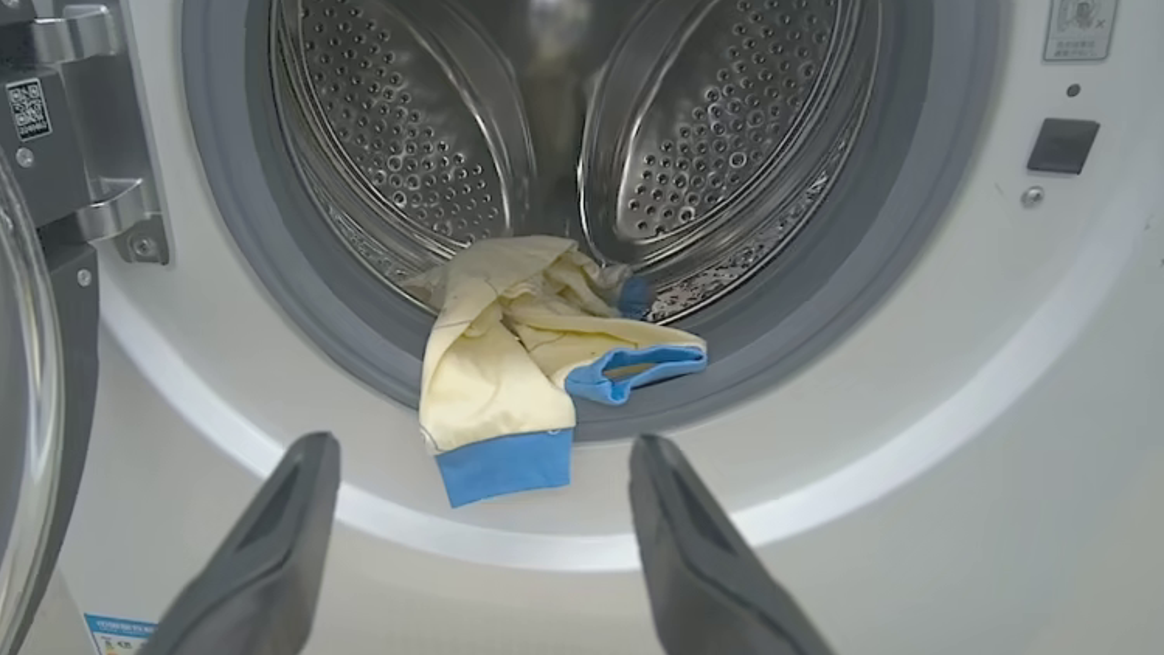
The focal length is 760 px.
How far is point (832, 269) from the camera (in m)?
0.339
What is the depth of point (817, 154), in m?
0.339
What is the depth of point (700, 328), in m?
0.382
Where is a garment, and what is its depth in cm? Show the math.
Location: (533, 345)
Edge pixels: (420, 383), (681, 332)
Span in pixels = √((681 − 420)² + (383 − 332)²) = 266 px
Real span ≈ 13.2 cm
Distance from the camera = focal length × real span ÷ span in pixels = 760 × 13.2 ÷ 266 = 37.7 cm
